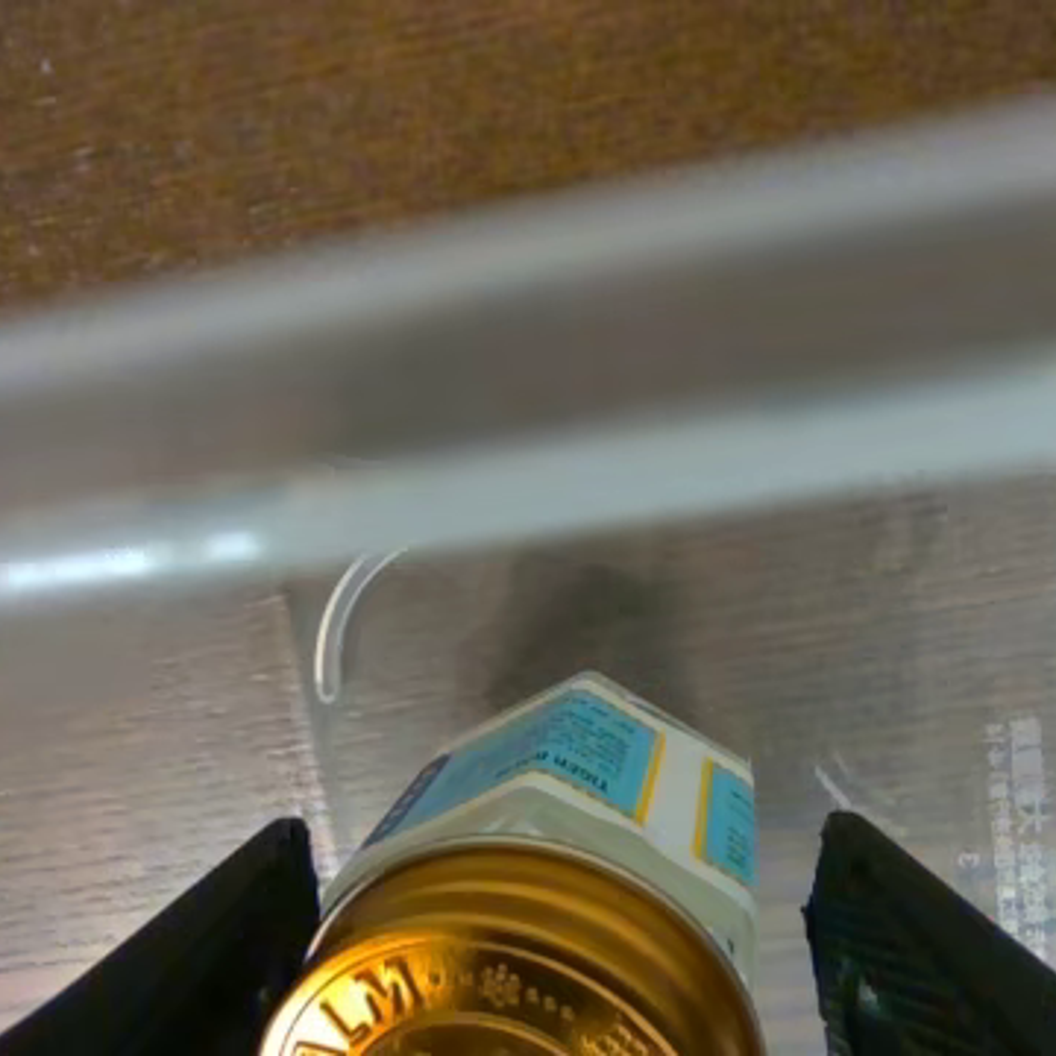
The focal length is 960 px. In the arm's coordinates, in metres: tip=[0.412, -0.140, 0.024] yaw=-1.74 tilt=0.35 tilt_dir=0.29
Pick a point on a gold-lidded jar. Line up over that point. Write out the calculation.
Gold-lidded jar: at (503, 948)
Spot straight below the gripper: (566, 866)
Error right in the image ≈ 0.001 m
Error up in the image ≈ 0.008 m (measured parallel to the ground, though from here the point appears below the landing spot)
Image right, in the arm's axes = (cos(yaw), sin(yaw)) = (cos(-1.74), sin(-1.74)) = (-0.168, -0.986)
Image up, in the arm's axes = (-sin(yaw), cos(yaw)) = (0.986, -0.168)
Move = error right · image right + error up · image up = 0.001 · (-0.168, -0.986) + 0.008 · (0.986, -0.168) = (0.008, -0.002) m
Goal = tip + move = (0.412, -0.140) + (0.008, -0.002) = (0.420, -0.142) m
Distance to move = √(0.008² + (-0.002)²) = 0.008 m
Lined up to begin with (within 0.02 m)? 0.008 < 0.02, so yes
